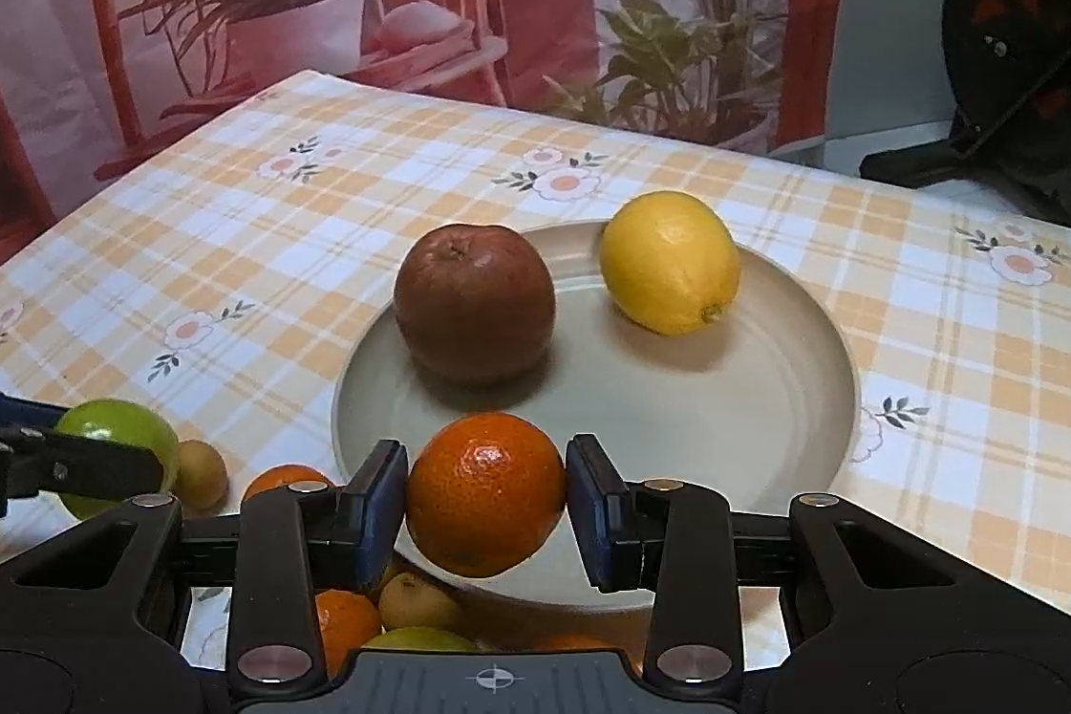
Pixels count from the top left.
**Sweeping the gripper from the image's left edge toward its right edge, which object does it meet first, the small orange seen at <346, 617> or the green apple seen at <128, 423>?
A. the small orange
B. the green apple**
B.

**A list sorted from nearest to farthest from the camera puts the yellow lemon seen at <670, 260> before the large orange seen at <489, 480>. Is that order wrong or correct?
A. correct
B. wrong**
B.

**Turning the picture a quarter turn clockwise, is the yellow lemon seen at <670, 260> then above or below the large orange seen at <489, 480>?
A. above
B. below**
B.

**Swinging the camera right or left: which one points it more away from the small orange seen at <346, 617>?
A. right
B. left**
A.

**Which one would leave more free room on a small plate if set down on it, the yellow lemon seen at <670, 260> or the large orange seen at <489, 480>?
A. the large orange
B. the yellow lemon**
A.

**For an observer opposite the camera and looking at it, does the large orange seen at <489, 480> appear to the right of the green apple seen at <128, 423>?
A. no
B. yes**
A.

